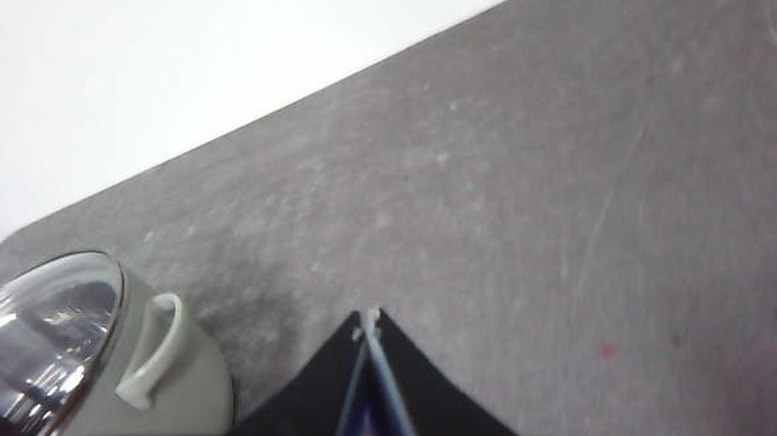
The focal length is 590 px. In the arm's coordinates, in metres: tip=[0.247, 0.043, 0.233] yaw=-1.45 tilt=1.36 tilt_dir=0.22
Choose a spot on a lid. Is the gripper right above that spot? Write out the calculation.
Lid: pixel (18, 354)
Where the gripper would land: below the picture
Error right in the picture ≈ -0.362 m
Error up in the picture ≈ 0.228 m
Picture right, in the arm's axes = (cos(yaw), sin(yaw)) = (cos(-1.45), sin(-1.45)) = (0.121, -0.993)
Picture up, in the arm's axes = (-sin(yaw), cos(yaw)) = (0.993, 0.121)
Move = error right × picture right + error up × picture up = -0.362 × (0.121, -0.993) + 0.228 × (0.993, 0.121) = (0.183, 0.387) m
Target = tip + move = (0.247, 0.043) + (0.183, 0.387) = (0.430, 0.430) m
Distance to move = √(0.183² + 0.387²) = 0.428 m
Lined up (within 0.02 m)? 0.428 ≥ 0.02, so no
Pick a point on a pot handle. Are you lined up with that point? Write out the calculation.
Pot handle: pixel (143, 371)
Where the gripper would land: below the picture
Error right in the picture ≈ -0.189 m
Error up in the picture ≈ 0.133 m
Picture right, in the arm's axes = (cos(yaw), sin(yaw)) = (cos(-1.45), sin(-1.45)) = (0.121, -0.993)
Picture up, in the arm's axes = (-sin(yaw), cos(yaw)) = (0.993, 0.121)
Move = error right × picture right + error up × picture up = -0.189 × (0.121, -0.993) + 0.133 × (0.993, 0.121) = (0.109, 0.204) m
Target = tip + move = (0.247, 0.043) + (0.109, 0.204) = (0.356, 0.247) m
Distance to move = √(0.109² + 0.204²) = 0.231 m
Lined up (within 0.02 m)? 0.231 ≥ 0.02, so no
